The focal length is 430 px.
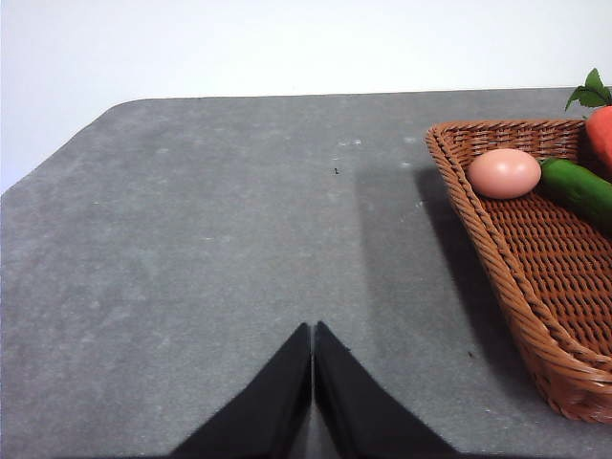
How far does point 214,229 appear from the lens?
380mm

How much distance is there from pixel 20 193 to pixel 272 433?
18.92 inches

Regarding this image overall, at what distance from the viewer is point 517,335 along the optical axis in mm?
239

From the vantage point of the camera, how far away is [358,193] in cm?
42.5

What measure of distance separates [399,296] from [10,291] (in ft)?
0.93

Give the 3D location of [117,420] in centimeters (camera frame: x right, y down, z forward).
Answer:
(-10.4, 10.1, 23.1)

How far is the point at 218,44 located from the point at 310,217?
408mm

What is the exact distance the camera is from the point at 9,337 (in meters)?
0.28

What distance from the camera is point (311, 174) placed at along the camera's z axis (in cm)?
46.5

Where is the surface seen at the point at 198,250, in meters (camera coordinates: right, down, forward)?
(-0.094, 0.016, 0.356)

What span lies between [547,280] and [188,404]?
0.785 feet

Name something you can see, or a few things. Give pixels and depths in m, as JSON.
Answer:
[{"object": "green cucumber", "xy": [579, 189], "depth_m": 0.348}, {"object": "small tan egg", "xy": [504, 174], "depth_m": 0.364}]

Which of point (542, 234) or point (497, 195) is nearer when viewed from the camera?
point (542, 234)

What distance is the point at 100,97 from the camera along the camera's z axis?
2.325 feet

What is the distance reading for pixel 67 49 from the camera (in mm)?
670

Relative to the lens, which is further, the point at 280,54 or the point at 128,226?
the point at 280,54

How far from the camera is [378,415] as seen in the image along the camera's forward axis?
0.249ft

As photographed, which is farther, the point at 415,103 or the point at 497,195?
the point at 415,103
